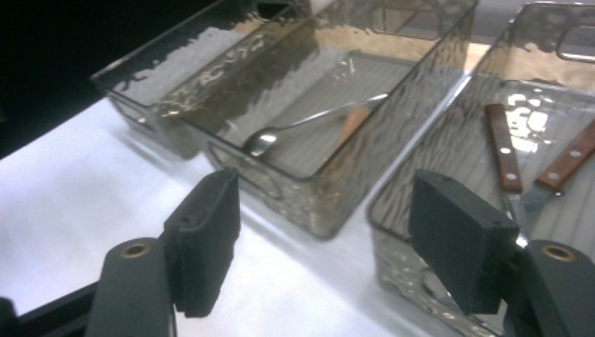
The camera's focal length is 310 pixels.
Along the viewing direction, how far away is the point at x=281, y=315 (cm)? 20.8 centimetres
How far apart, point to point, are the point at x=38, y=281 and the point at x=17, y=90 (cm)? 39.6 centimetres
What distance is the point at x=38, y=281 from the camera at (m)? 0.275 metres
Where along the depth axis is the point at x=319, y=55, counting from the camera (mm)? 375 millimetres
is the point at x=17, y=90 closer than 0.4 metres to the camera nope
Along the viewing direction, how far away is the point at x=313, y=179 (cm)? 18.3 centimetres
